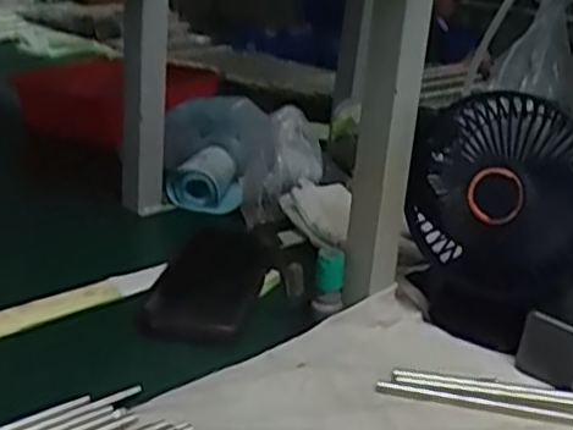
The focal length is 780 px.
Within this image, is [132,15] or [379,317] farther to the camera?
[132,15]

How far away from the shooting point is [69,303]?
62.5 centimetres

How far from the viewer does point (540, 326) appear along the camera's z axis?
56.4cm

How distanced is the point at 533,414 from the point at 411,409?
0.081 meters

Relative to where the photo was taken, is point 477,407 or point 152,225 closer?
point 477,407

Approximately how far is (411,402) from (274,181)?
35.9cm

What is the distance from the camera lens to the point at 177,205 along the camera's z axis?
87.3 cm

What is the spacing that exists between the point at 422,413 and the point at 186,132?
48.1 cm

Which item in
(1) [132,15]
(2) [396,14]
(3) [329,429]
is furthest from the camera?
(1) [132,15]

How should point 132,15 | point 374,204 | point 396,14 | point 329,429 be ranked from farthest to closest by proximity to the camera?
point 132,15 > point 374,204 > point 396,14 > point 329,429

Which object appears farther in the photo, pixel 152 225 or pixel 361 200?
pixel 152 225

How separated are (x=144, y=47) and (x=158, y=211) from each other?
17.5 centimetres

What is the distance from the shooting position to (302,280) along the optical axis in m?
0.680

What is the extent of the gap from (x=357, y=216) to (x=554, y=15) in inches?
12.69

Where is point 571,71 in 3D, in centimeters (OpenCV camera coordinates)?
(29.0, -14.6, 79.1)

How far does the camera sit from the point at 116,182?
2.783 ft

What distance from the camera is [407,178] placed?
61.1 centimetres

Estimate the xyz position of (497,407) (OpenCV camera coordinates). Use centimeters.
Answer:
(14.2, 12.9, 52.2)

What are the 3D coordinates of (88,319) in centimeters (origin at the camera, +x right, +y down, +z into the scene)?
(-15.0, 7.9, 59.9)

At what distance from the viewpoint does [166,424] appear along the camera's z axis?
477 millimetres

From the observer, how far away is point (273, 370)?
544 millimetres

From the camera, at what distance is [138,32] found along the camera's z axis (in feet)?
2.726

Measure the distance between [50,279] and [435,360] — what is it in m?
0.320
